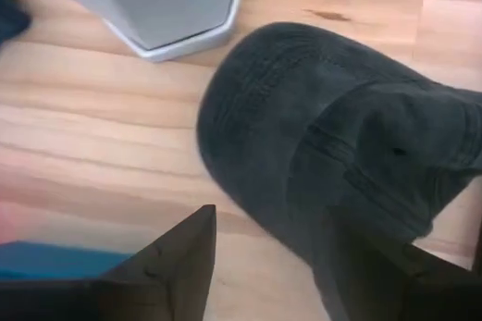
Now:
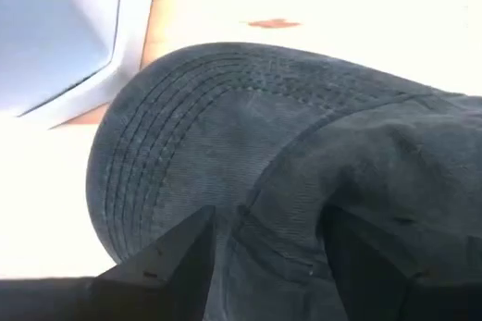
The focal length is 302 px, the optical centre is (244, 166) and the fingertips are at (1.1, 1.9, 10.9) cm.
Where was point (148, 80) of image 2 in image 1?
[255, 42]
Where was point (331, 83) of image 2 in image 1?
[368, 64]
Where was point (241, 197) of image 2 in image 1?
[312, 123]
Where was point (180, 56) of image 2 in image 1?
[274, 29]
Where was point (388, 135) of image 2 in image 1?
[400, 98]
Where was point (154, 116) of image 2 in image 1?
[259, 65]
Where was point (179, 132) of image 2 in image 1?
[275, 78]
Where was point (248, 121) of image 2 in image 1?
[318, 78]
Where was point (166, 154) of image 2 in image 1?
[265, 90]
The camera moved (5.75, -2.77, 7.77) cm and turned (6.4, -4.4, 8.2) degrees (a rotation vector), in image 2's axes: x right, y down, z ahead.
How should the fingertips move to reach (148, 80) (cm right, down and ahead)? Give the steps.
In image 1: (255, 42)
Lens distortion: small
With the camera's turn undone = (255, 42) rotated by (-6.4, 4.4, -8.2) degrees = (263, 77)
Disparity in x = 263 - 148 = 115 px
Pixels from centre = 263 - 244 = 19 px
Depth = (focal length * move right - pixels from centre * move ahead) / disparity = (302 * 5.75 - 19 * 7.77) / 115 = (1736.5 - 147.63) / 115 = 1588.87 / 115 = 13.8 cm
Right of the camera = (x - centre x) * depth / focal length = (148 - 244) * 13.8 / 302 = -4.4 cm
Down from the camera = (y - centre y) * depth / focal length = (80 - 166) * 13.8 / 302 = -3.9 cm
From the fingertips = (right, down, depth) - fingertips = (-4.4, -3.9, 13.8) - (1.1, 1.9, 10.9) = (-5.5, -5.8, 2.9) cm
Between the fingers? no
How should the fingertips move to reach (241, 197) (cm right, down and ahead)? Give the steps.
In image 1: (312, 123)
Lens distortion: small
With the camera's turn undone = (312, 123) rotated by (-6.4, 4.4, -8.2) degrees = (331, 145)
Disparity in x = 331 - 241 = 90 px
Pixels from centre = 331 - 244 = 87 px
Depth = (focal length * move right - pixels from centre * move ahead) / disparity = (302 * 5.75 - 87 * 7.77) / 90 = (1736.5 - 675.99) / 90 = 1060.51 / 90 = 11.8 cm
Right of the camera = (x - centre x) * depth / focal length = (241 - 244) * 11.8 / 302 = -0.1 cm
Down from the camera = (y - centre y) * depth / focal length = (197 - 166) * 11.8 / 302 = 1.2 cm
From the fingertips = (right, down, depth) - fingertips = (-0.1, 1.2, 11.8) - (1.1, 1.9, 10.9) = (-1.2, -0.7, 0.9) cm
Between the fingers? maybe
